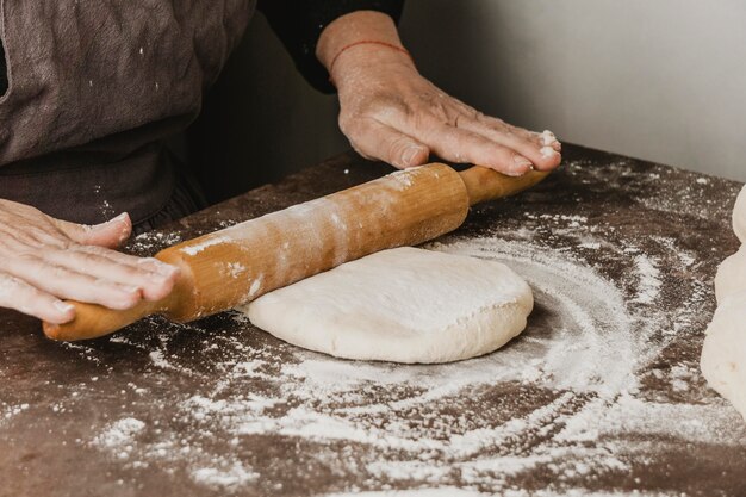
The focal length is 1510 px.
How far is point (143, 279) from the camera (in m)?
1.028
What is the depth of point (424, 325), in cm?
108.4
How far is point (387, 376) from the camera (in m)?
1.056
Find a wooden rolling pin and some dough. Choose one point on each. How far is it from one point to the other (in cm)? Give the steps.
Wooden rolling pin: at (305, 242), depth ≈ 114.3 cm
Dough: at (401, 308), depth ≈ 110.7 cm
Gap in the image plane ≈ 8.6 cm
Depth gap = 114.3 - 110.7 = 3.6 cm
Distance = √(gap in the image plane² + depth gap²) = √(8.6² + 3.6²) = 9.3 cm
